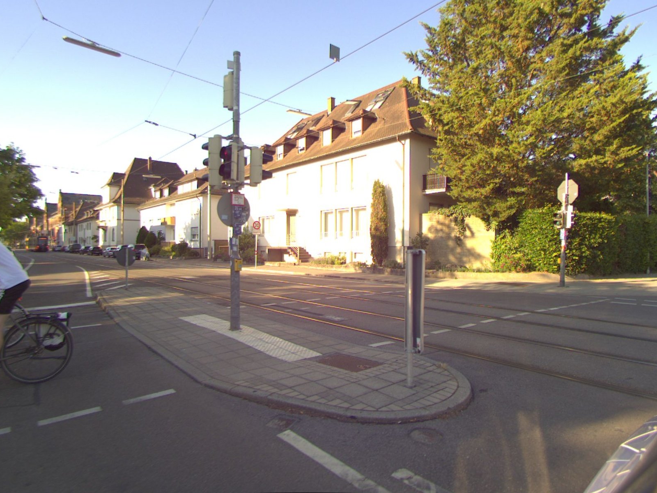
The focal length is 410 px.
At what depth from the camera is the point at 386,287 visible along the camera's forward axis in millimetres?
14421

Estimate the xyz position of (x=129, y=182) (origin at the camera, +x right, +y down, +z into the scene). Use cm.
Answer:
(-3519, -1096, 7034)

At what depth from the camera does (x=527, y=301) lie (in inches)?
434

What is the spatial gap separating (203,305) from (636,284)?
16278mm

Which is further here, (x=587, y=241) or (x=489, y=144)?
(x=587, y=241)

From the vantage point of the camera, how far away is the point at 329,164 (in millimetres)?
28254

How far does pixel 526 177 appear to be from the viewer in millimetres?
17886

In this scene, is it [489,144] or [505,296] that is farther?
[489,144]

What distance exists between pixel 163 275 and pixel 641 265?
82.1 feet

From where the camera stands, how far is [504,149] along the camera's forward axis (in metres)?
16.5

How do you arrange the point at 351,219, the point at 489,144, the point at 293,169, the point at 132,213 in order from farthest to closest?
the point at 132,213
the point at 293,169
the point at 351,219
the point at 489,144

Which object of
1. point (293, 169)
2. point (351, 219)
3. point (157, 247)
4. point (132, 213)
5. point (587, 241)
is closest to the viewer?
point (587, 241)

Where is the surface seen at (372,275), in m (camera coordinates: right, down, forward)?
(2.14, 1.38, 20.17)

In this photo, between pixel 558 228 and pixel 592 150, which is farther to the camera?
pixel 592 150

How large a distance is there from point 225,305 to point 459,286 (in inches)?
361

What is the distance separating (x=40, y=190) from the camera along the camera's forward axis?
131ft

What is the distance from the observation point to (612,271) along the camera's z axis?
20.7 m

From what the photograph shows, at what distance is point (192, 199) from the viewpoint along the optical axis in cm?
4664

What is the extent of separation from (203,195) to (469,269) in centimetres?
3341

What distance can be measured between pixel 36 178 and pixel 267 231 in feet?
80.6

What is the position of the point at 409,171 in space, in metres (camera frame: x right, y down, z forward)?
(4.51, -4.03, 22.99)

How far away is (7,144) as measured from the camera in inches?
1497

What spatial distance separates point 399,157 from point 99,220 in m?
64.2
